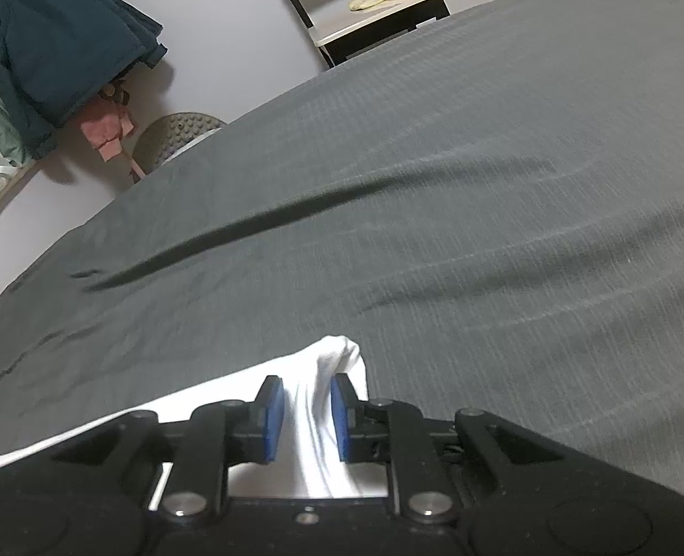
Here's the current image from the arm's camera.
### Estimate the distance from the camera to the dark blue jacket at (42, 26). I need it in centimeters.
About 86.6 cm.

### Is it the case that the grey cover at (469, 188) is closer to the camera than point (85, 376)? True or false?
True.

### Please tell me the depth of point (148, 353) as seen from the camera. I need it in centimeters.
About 27.8 cm.

### Please tell me the depth of point (351, 172) as seen from the camera. I need it in centimeters.
About 31.0 cm.

### is point (153, 0) behind point (483, 273) depth-wise
True or false?
True.

